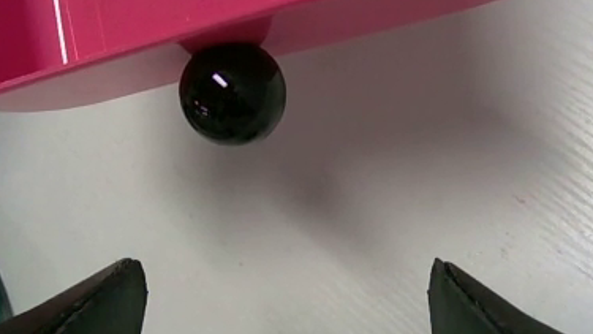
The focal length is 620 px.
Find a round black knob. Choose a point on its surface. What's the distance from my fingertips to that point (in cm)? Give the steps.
Where the fingertips would meet: pixel (285, 276), depth ≈ 14.9 cm
Round black knob: pixel (233, 91), depth ≈ 16.5 cm
Ahead = object depth - fingertip depth = 16.5 - 14.9 = 1.6 cm
Right of the fingertips ≈ -1.5 cm
Down from the fingertips ≈ -4.8 cm
Distance = √(ahead² + right² + down²) = √(1.6² + (-1.5)² + (-4.8)²) = 5.3 cm
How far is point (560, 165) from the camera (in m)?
0.245
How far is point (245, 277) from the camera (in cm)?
29.7
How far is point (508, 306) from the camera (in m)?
0.113
